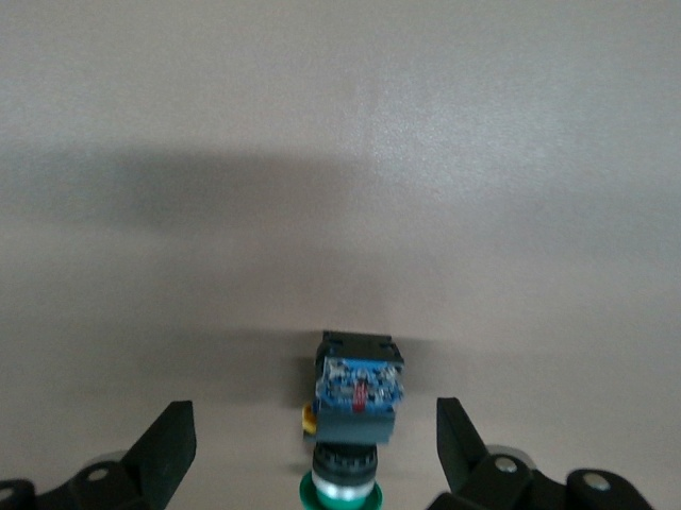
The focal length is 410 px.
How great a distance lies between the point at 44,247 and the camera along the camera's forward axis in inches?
7.00

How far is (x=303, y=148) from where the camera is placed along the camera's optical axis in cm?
17.1

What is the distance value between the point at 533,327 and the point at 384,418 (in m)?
0.083

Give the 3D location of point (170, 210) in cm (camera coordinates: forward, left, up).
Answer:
(17.6, 7.4, 2.0)

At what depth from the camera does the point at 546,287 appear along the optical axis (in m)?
0.188

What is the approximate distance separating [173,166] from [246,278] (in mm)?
57

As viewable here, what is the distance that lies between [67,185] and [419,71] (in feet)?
0.505

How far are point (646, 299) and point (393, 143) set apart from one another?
0.458 ft

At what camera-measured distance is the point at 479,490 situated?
9.3 cm

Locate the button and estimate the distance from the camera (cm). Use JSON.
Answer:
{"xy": [358, 408], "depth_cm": 16.9}

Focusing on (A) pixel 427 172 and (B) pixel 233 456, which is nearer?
(A) pixel 427 172

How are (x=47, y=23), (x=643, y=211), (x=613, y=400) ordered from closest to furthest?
(x=47, y=23), (x=643, y=211), (x=613, y=400)

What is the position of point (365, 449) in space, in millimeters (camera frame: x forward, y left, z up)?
(180, -10, -85)

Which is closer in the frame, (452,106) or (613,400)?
(452,106)

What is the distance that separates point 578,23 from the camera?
163mm

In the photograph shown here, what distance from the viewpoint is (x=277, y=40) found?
6.37 inches

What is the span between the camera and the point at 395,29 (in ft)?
0.531

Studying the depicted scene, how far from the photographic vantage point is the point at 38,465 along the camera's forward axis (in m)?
0.201
